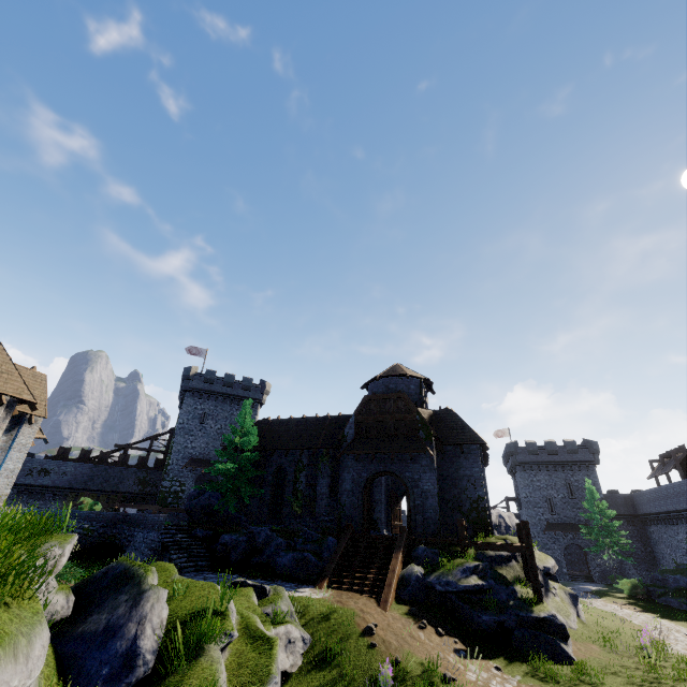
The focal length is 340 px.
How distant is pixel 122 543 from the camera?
19344 millimetres

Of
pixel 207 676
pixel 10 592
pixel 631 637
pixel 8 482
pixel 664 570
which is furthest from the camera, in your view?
pixel 664 570

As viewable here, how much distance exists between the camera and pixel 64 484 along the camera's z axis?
122ft

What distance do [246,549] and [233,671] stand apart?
12916 millimetres

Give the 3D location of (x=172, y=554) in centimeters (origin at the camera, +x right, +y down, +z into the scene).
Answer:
(-912, 1124, 1830)

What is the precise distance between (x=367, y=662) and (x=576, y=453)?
1967 inches

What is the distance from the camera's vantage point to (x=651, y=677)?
12.6 m

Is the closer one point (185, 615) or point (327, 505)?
point (185, 615)

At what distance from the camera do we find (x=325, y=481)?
26.4 meters

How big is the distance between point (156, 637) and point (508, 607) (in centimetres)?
1423

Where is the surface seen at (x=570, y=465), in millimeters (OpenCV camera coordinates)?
(31973, 17158, 48375)

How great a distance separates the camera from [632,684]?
39.2ft

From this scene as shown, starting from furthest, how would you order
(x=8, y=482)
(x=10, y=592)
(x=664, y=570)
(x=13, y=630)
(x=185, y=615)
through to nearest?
1. (x=664, y=570)
2. (x=8, y=482)
3. (x=185, y=615)
4. (x=10, y=592)
5. (x=13, y=630)

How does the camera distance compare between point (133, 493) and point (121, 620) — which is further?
point (133, 493)

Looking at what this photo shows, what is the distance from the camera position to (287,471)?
91.9 ft

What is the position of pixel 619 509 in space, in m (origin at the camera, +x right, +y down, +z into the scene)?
(37.52, 22.51, 46.62)

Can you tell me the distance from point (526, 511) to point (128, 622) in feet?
177

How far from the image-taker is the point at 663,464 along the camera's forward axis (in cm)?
3944

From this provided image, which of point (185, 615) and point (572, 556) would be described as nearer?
point (185, 615)

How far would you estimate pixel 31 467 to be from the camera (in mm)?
36500

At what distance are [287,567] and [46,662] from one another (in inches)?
489

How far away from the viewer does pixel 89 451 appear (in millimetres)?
40250

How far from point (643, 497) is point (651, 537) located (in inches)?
213
